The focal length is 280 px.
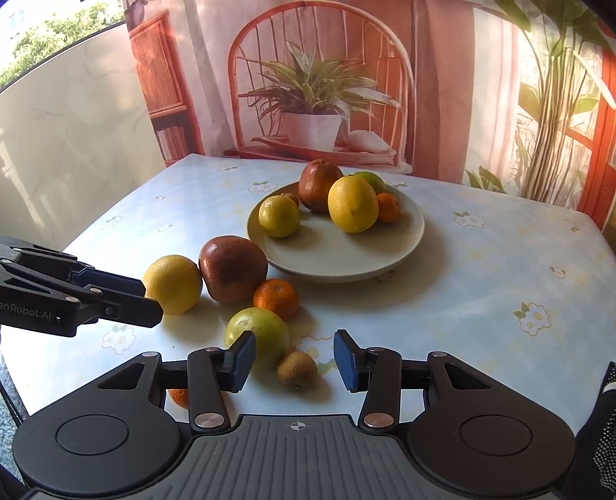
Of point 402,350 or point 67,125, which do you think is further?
point 67,125

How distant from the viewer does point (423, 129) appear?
0.473m

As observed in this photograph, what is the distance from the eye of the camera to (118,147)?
870 mm

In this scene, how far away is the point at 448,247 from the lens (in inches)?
11.52

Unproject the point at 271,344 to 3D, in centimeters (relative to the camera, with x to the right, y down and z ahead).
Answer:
(-1.6, 5.3, 19.8)

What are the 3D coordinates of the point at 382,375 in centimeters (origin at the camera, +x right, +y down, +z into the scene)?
(2.5, 3.1, 7.7)

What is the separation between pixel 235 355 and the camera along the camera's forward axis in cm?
9.7

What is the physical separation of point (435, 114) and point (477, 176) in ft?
0.511

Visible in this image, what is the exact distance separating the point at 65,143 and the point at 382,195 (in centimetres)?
109.0

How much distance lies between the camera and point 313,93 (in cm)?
51.1

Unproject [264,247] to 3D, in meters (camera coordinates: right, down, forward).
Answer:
(-0.032, -0.023, 0.313)

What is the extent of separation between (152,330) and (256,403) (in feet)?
0.440

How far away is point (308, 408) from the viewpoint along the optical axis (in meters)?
0.187

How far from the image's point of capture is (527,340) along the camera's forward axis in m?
0.189

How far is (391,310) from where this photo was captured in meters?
0.243

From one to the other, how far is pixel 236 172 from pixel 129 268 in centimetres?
27.0

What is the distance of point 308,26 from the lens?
0.406 meters

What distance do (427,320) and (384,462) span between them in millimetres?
209

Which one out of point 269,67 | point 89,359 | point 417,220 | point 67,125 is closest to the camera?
point 89,359

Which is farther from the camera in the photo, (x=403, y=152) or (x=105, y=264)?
(x=403, y=152)

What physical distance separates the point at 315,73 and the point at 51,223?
107.0 cm

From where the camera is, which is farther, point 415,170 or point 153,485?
point 415,170

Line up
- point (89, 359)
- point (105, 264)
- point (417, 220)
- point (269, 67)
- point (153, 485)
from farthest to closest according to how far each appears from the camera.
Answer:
point (269, 67)
point (105, 264)
point (417, 220)
point (89, 359)
point (153, 485)
